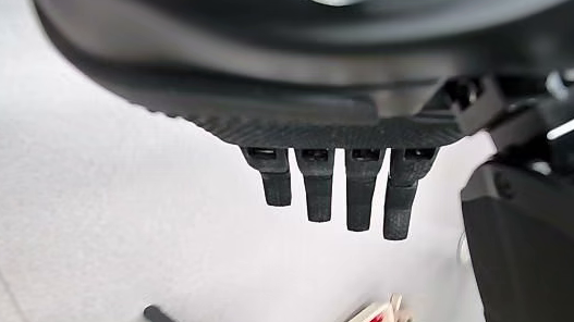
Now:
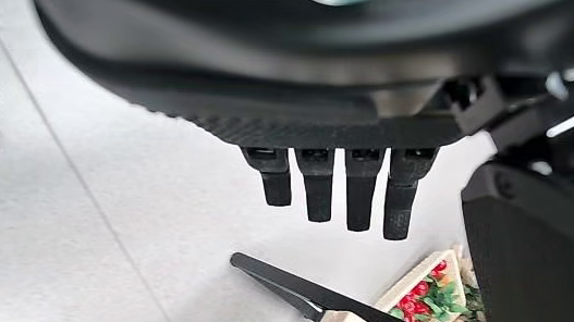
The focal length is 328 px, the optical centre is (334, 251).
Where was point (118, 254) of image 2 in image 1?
[6, 306]
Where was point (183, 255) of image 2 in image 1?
[88, 307]
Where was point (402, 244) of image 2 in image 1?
[343, 294]
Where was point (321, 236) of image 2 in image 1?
[254, 288]
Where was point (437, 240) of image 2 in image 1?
[378, 291]
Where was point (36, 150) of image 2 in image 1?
out of view
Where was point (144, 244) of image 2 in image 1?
[40, 295]
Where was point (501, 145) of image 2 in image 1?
on the gripper
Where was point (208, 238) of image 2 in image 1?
[121, 290]
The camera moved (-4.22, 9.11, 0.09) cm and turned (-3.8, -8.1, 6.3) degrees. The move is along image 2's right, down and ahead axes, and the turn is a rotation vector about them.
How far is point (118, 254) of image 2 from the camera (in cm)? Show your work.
In image 1: (6, 306)
Lens distortion: small
Corrected for the turn = (6, 306) rotated by (3.8, 8.1, -6.3) degrees = (96, 308)
Parallax in y = 308 - 254 = 54 px
Pixels from centre = 308 - 251 = 57 px
Depth = (focal length · move down - pixels from centre · move ahead) / parallax = (328 · 9.11 - 57 · 0.09) / 54 = (2988.08 - 5.13) / 54 = 2982.95 / 54 = 55.2 cm
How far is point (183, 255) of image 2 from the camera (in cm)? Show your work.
In image 1: (88, 307)
Lens distortion: small
Corrected for the turn = (88, 307) rotated by (3.8, 8.1, -6.3) degrees = (161, 303)
Parallax in y = 303 - 255 = 48 px
Pixels from centre = 303 - 251 = 52 px
Depth = (focal length · move down - pixels from centre · move ahead) / parallax = (328 · 9.11 - 52 · 0.09) / 48 = (2988.08 - 4.68) / 48 = 2983.4 / 48 = 62.2 cm
